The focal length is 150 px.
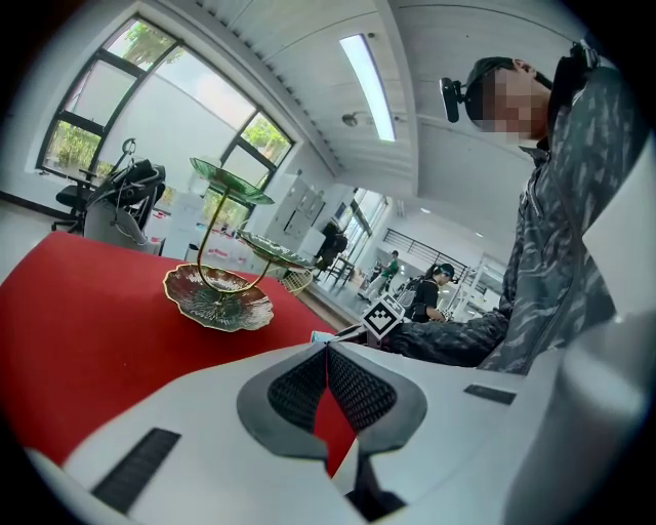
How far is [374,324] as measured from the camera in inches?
12.04

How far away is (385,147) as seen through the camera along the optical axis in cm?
203.7

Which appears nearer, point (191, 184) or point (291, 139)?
point (191, 184)

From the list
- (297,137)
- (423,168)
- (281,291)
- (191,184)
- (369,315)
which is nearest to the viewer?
(369,315)

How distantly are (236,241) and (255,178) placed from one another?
4.045 ft

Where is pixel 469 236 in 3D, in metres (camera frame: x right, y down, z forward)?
(4.986, -0.999, 4.196)

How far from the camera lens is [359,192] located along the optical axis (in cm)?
458.7

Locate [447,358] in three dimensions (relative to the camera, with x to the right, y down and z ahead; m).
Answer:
(0.245, 0.190, 0.238)

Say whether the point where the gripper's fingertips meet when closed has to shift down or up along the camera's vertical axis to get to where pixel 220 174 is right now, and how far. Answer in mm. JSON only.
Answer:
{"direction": "up", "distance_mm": 188}

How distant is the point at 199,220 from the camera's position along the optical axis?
2.121 m

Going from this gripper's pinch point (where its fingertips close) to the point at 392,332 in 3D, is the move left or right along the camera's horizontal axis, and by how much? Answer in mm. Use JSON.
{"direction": "right", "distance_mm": 133}

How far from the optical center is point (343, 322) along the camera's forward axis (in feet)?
8.371

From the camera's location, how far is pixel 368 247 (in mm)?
5031

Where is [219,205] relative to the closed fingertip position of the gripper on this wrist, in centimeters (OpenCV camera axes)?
(-20.6, -16.4, 13.5)

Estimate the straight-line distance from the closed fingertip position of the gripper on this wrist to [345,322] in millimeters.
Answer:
2671

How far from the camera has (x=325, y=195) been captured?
3525mm

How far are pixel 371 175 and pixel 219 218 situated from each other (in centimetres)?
310.1

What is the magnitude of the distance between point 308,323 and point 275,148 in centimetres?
317.7

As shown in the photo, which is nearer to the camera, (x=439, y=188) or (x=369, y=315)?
(x=369, y=315)

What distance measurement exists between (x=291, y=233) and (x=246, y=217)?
95.6 cm

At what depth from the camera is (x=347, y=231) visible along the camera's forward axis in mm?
4830

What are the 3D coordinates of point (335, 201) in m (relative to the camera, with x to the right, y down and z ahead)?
(0.246, -1.678, 3.899)

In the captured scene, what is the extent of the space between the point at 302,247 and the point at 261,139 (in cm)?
218.1

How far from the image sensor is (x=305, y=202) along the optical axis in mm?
2687

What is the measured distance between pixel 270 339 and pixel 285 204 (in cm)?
243.9

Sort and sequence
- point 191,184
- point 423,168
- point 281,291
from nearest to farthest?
point 281,291, point 191,184, point 423,168
